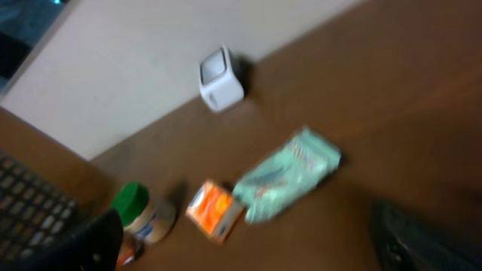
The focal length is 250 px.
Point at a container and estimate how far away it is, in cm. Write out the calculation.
Position in the image: (146, 213)
Endpoints: (116, 196), (168, 230)
Span in the image = √((168 − 116)² + (230 − 196)²) = 62 px
True span ≈ 9.5 cm
Distance = focal length × true span / span in the image = 250 × 9.5 / 62 = 38.3 cm
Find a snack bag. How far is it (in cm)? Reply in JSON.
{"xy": [290, 173], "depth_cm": 27.2}
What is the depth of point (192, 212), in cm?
32.6
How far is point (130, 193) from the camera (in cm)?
35.9
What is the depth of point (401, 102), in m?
0.277
